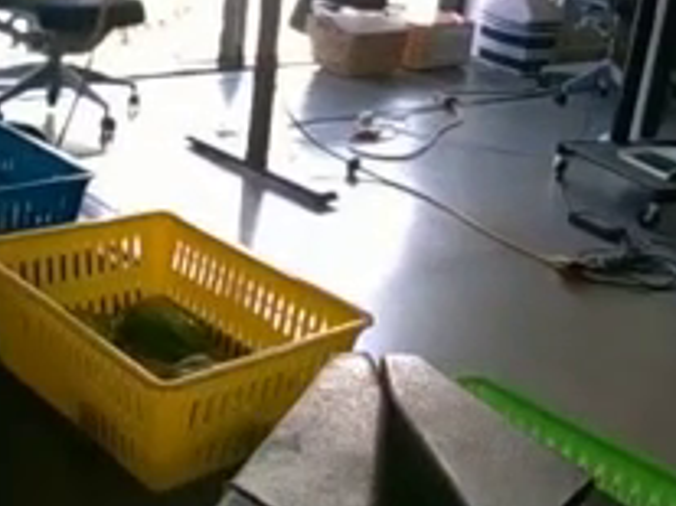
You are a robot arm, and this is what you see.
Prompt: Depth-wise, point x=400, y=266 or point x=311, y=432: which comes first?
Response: Point x=311, y=432.

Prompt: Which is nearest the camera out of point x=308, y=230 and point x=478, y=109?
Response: Point x=308, y=230.

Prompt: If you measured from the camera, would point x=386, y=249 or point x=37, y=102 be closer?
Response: Point x=386, y=249.

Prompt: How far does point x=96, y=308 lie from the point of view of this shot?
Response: 0.52 meters.

